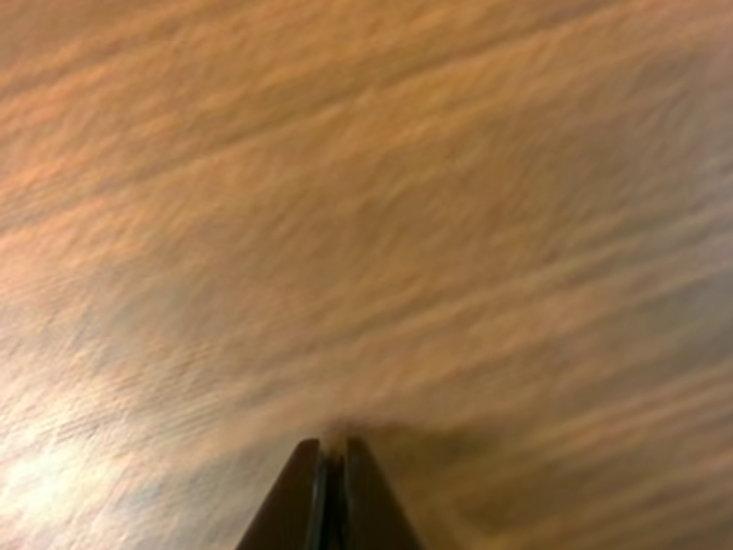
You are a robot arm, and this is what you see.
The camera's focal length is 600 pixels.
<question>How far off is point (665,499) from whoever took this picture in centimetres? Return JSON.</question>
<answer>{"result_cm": 10.0}</answer>
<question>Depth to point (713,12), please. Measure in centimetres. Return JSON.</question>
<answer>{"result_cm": 11.1}</answer>
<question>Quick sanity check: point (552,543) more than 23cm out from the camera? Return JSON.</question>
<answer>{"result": false}</answer>
